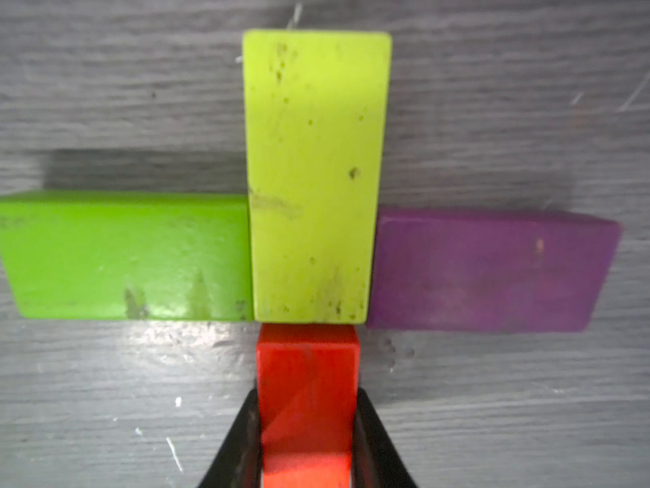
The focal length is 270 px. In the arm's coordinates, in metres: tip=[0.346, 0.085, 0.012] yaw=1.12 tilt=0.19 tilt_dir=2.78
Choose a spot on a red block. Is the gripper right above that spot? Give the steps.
Red block: pixel (308, 367)
Where the gripper would land: (313, 401)
Gap right in the image ~ -0.001 m
Gap up in the image ~ 0.026 m
Image right, in the arm's axes = (cos(yaw), sin(yaw)) = (cos(1.12), sin(1.12)) = (0.436, 0.900)
Image up, in the arm's axes = (-sin(yaw), cos(yaw)) = (-0.900, 0.436)
Move = gap right * image right + gap up * image up = -0.001 * (0.436, 0.900) + 0.026 * (-0.900, 0.436) = (-0.024, 0.010) m
Goal = tip + move = (0.346, 0.085) + (-0.024, 0.010) = (0.322, 0.095) m
Length of the move = sqrt((-0.024)**2 + 0.010**2) = 0.026 m
Lined up (within 0.02 m)? 0.026 >= 0.02, so no
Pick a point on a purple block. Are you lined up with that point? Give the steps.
Purple block: pixel (491, 275)
Where the gripper would land: (313, 401)
Gap right in the image ~ 0.043 m
Gap up in the image ~ 0.051 m
Image right, in the arm's axes = (cos(yaw), sin(yaw)) = (cos(1.12), sin(1.12)) = (0.436, 0.900)
Image up, in the arm's axes = (-sin(yaw), cos(yaw)) = (-0.900, 0.436)
Move = gap right * image right + gap up * image up = 0.043 * (0.436, 0.900) + 0.051 * (-0.900, 0.436) = (-0.027, 0.061) m
Goal = tip + move = (0.346, 0.085) + (-0.027, 0.061) = (0.319, 0.146) m
Length of the move = sqrt((-0.027)**2 + 0.061**2) = 0.067 m
Lined up (within 0.02 m)? 0.067 >= 0.02, so no
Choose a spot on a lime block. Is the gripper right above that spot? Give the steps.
Lime block: pixel (314, 177)
Where the gripper would land: (313, 401)
Gap right in the image ~ 0.000 m
Gap up in the image ~ 0.072 m
Image right, in the arm's axes = (cos(yaw), sin(yaw)) = (cos(1.12), sin(1.12)) = (0.436, 0.900)
Image up, in the arm's axes = (-sin(yaw), cos(yaw)) = (-0.900, 0.436)
Move = gap right * image right + gap up * image up = 0.000 * (0.436, 0.900) + 0.072 * (-0.900, 0.436) = (-0.065, 0.031) m
Goal = tip + move = (0.346, 0.085) + (-0.065, 0.031) = (0.281, 0.116) m
Length of the move = sqrt((-0.065)**2 + 0.031**2) = 0.072 m
Lined up (within 0.02 m)? 0.072 >= 0.02, so no
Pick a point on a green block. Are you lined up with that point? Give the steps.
Green block: pixel (124, 257)
Where the gripper would land: (313, 401)
Gap right in the image ~ -0.045 m
Gap up in the image ~ 0.055 m
Image right, in the arm's axes = (cos(yaw), sin(yaw)) = (cos(1.12), sin(1.12)) = (0.436, 0.900)
Image up, in the arm's axes = (-sin(yaw), cos(yaw)) = (-0.900, 0.436)
Move = gap right * image right + gap up * image up = -0.045 * (0.436, 0.900) + 0.055 * (-0.900, 0.436) = (-0.069, -0.017) m
Goal = tip + move = (0.346, 0.085) + (-0.069, -0.017) = (0.277, 0.068) m
Length of the move = sqrt((-0.069)**2 + (-0.017)**2) = 0.071 m
Lined up (within 0.02 m)? 0.071 >= 0.02, so no
